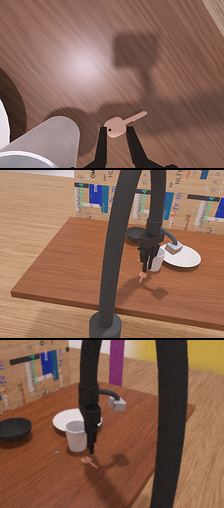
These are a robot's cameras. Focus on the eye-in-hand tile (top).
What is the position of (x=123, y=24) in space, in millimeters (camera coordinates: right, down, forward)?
(13, -67, 142)

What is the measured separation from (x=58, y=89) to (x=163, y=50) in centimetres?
13.6

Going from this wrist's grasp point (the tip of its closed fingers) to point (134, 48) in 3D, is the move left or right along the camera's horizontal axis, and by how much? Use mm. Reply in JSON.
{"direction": "right", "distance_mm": 22}

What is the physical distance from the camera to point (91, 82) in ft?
0.501

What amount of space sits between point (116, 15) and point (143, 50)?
0.050m

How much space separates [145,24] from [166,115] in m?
0.117

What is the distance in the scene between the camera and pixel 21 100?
0.154 meters

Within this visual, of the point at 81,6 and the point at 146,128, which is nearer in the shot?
the point at 81,6

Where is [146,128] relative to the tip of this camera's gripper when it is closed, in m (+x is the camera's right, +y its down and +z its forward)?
(0.041, 0.010, 0.038)

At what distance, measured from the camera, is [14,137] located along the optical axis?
163mm

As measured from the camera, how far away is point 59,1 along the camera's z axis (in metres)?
0.135

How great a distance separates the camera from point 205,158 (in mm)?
179

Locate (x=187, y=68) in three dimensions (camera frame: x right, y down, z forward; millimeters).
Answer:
(94, -19, 154)

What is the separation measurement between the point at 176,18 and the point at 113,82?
10.4 cm

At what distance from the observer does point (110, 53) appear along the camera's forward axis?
0.147 meters

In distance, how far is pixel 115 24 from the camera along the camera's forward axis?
0.463 feet

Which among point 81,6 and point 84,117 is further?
point 84,117

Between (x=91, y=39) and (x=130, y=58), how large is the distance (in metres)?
0.051

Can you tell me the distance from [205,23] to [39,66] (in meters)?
0.201

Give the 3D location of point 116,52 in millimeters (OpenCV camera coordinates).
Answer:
(6, -38, 147)

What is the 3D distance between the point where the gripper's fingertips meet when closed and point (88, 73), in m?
0.074

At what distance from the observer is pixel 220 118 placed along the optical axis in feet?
0.552

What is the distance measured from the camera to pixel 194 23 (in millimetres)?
144
